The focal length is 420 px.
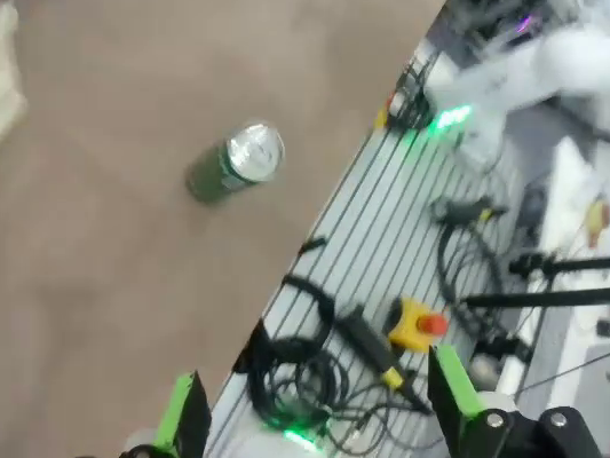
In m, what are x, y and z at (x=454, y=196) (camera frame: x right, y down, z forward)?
(0.325, -0.072, 0.860)

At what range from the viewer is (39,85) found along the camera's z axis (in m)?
0.365

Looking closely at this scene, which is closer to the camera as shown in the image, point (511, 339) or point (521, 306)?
point (521, 306)

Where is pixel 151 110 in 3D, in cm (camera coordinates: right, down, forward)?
(-17.1, -13.3, 43.0)

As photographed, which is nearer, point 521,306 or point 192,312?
point 192,312

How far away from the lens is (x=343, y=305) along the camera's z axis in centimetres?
68.7

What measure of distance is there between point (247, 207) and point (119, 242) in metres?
0.151

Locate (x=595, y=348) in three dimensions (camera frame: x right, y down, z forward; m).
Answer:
(0.810, 0.324, 0.922)

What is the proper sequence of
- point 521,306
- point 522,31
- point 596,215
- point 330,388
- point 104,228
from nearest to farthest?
point 104,228, point 521,306, point 330,388, point 596,215, point 522,31

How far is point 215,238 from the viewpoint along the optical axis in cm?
45.0

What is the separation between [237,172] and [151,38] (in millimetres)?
248

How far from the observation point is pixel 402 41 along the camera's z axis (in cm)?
65.5

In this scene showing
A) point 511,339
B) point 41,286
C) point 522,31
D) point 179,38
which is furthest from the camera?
point 522,31

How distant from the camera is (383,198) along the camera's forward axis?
762 mm

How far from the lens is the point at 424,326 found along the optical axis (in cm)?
67.7

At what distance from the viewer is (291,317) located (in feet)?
2.080

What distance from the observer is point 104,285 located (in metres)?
0.382

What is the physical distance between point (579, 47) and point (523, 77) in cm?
14.7

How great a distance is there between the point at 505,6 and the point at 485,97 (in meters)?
2.010

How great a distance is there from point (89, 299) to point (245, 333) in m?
0.174

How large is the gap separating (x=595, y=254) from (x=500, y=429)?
44.29 inches

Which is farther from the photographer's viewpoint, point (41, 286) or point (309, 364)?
point (309, 364)

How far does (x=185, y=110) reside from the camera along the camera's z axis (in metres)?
0.450
